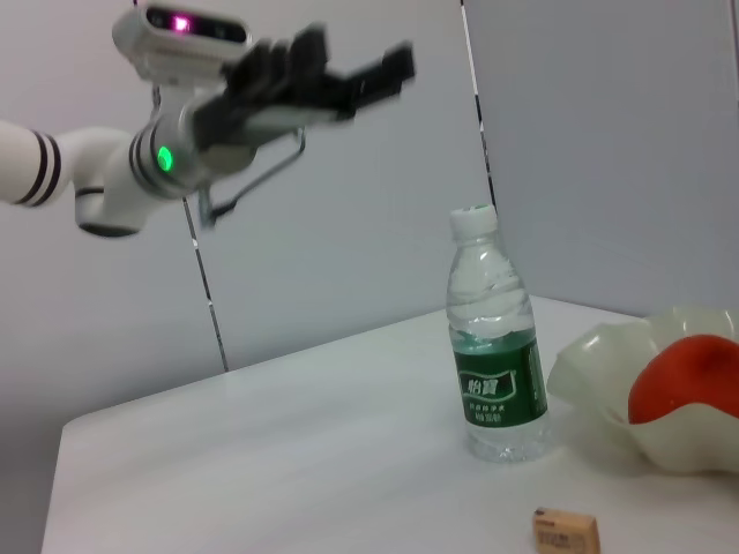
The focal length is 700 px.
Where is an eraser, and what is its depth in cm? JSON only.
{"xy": [565, 531], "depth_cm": 36.9}
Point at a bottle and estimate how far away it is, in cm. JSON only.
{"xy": [500, 345], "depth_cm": 47.5}
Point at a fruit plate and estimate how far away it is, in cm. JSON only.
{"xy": [588, 368], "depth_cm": 53.6}
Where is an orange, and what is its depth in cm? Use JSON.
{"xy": [686, 387], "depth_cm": 43.3}
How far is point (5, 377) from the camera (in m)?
0.796
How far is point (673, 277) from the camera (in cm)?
70.7
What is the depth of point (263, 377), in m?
0.806
